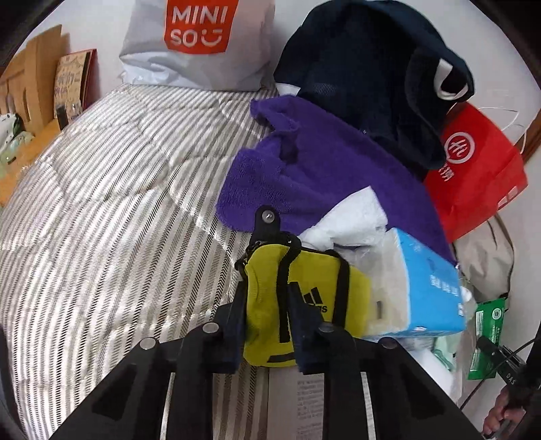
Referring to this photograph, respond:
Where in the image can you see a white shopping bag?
(200, 44)

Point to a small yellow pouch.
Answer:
(311, 269)

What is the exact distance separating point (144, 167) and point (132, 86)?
19.4 cm

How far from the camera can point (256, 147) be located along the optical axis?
16.4 centimetres

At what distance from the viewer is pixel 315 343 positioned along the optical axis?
0.072 meters

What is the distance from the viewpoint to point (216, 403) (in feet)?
0.299

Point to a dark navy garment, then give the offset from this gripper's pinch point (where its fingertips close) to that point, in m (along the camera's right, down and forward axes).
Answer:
[372, 85], offset (0.200, -0.319, 0.149)

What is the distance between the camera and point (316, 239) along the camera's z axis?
0.151m

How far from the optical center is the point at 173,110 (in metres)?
0.204

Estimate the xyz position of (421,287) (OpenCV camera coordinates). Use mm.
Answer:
(119, 41, 124)

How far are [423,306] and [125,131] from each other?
0.319 metres

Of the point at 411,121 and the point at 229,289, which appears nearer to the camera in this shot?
the point at 229,289

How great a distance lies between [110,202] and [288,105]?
9.19 inches

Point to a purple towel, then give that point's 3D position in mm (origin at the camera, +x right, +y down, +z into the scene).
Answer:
(331,176), at (79, -71, 237)

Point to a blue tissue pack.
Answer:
[429,281]

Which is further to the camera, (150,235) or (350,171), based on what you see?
(350,171)

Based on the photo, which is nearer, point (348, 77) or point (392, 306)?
point (392, 306)

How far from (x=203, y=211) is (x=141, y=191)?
0.055 m

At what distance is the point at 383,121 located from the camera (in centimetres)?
32.0

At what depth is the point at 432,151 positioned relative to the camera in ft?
0.900

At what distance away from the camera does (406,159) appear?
0.967 feet

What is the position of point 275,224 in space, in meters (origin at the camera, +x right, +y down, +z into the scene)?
(0.006, -0.007, 0.141)

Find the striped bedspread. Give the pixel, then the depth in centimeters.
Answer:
[118, 203], 13.0 centimeters
